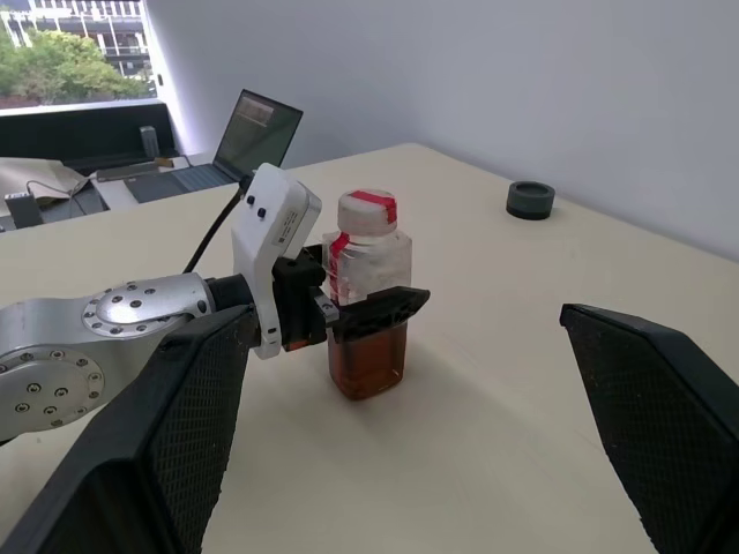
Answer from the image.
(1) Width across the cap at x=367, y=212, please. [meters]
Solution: 0.037 m
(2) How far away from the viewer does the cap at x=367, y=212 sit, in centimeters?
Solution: 28.3 cm
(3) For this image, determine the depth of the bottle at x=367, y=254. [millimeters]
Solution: 289 mm
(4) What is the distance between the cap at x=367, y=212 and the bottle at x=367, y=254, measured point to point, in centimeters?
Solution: 2.6 cm
